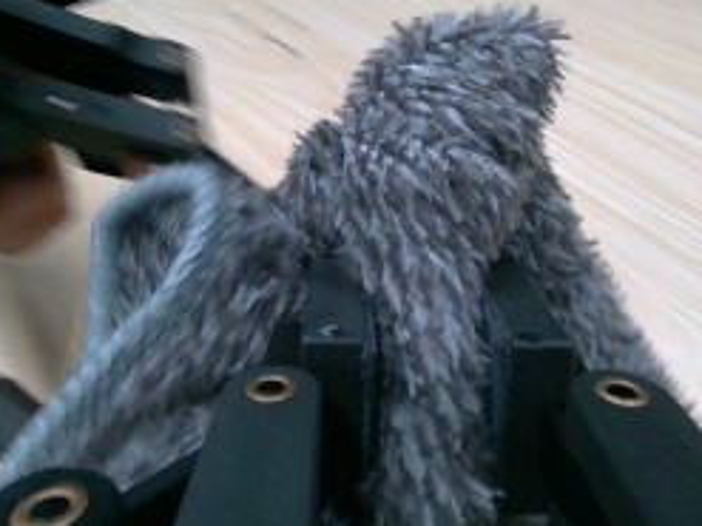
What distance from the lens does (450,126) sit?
0.085 m

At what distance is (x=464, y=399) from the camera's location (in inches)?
3.03

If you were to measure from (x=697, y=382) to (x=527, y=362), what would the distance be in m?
0.188

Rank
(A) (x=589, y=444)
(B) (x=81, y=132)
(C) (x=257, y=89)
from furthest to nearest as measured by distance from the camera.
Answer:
(C) (x=257, y=89) → (B) (x=81, y=132) → (A) (x=589, y=444)

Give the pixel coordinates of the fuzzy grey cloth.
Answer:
(430, 203)

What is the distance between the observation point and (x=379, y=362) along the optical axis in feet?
0.262

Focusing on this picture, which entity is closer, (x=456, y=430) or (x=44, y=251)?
(x=456, y=430)

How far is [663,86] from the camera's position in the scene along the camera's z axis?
35.1cm

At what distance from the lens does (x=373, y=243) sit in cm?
8.3

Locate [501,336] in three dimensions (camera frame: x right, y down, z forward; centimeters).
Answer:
(1.8, 0.9, 7.5)

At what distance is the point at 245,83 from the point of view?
391mm

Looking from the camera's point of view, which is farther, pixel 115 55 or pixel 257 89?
pixel 257 89

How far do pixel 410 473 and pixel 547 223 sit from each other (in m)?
0.045

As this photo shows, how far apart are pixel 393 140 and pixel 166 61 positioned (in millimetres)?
113

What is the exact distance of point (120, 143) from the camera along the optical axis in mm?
161

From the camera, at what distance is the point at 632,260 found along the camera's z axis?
26.5 cm

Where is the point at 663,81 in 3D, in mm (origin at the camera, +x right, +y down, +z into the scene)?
(181, -106, 354)

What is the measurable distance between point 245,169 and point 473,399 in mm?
270
